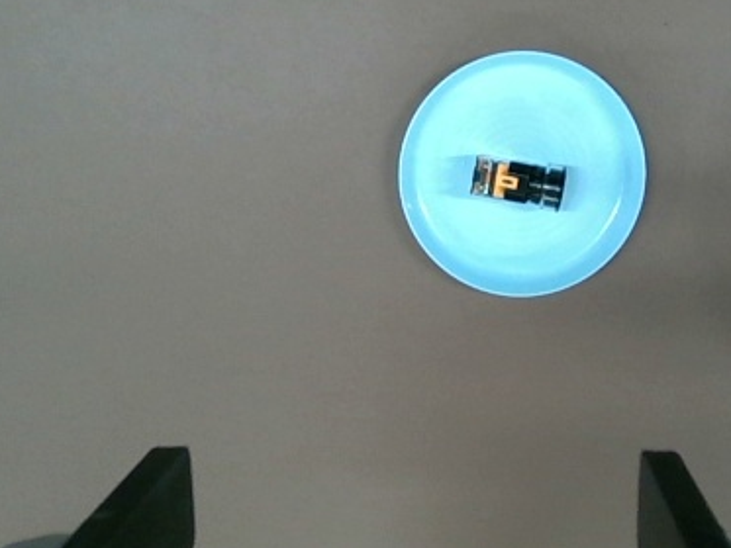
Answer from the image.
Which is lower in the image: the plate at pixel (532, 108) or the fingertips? The fingertips
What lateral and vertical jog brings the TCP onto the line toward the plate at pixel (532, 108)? Right: 6.2 cm; up: 10.0 cm
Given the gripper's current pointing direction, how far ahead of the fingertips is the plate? Approx. 42.6 cm
